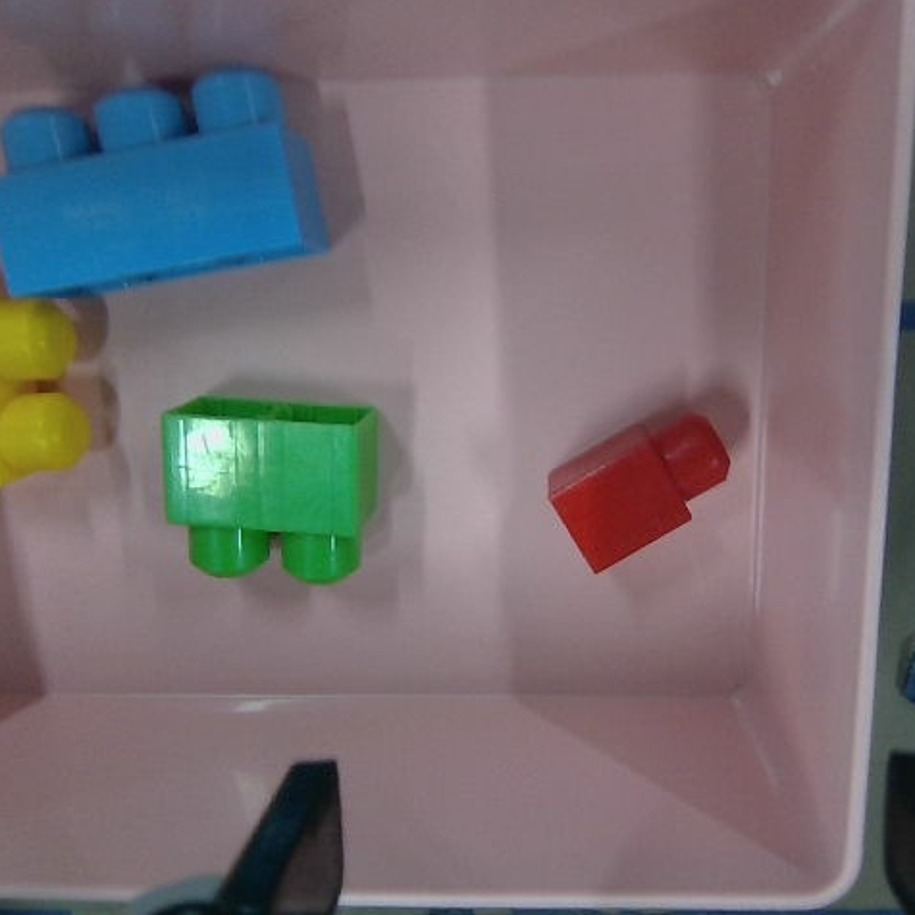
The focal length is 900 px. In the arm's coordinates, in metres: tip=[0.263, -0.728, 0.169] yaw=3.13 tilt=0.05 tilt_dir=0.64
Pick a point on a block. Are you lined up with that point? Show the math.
Block: at (145, 201)
Spot straight below the gripper: (594, 571)
Error right in the image ≈ -0.136 m
Error up in the image ≈ 0.120 m
Image right, in the arm's axes = (cos(yaw), sin(yaw)) = (cos(3.13), sin(3.13)) = (-1.000, 0.012)
Image up, in the arm's axes = (-sin(yaw), cos(yaw)) = (-0.012, -1.000)
Move = error right × image right + error up × image up = -0.136 × (-1.000, 0.012) + 0.120 × (-0.012, -1.000) = (0.135, -0.122) m
Target = tip + move = (0.263, -0.728) + (0.135, -0.122) = (0.398, -0.850) m
Length of the move = √(0.135² + (-0.122)²) = 0.182 m
Lined up (within 0.02 m)? 0.182 ≥ 0.02, so no
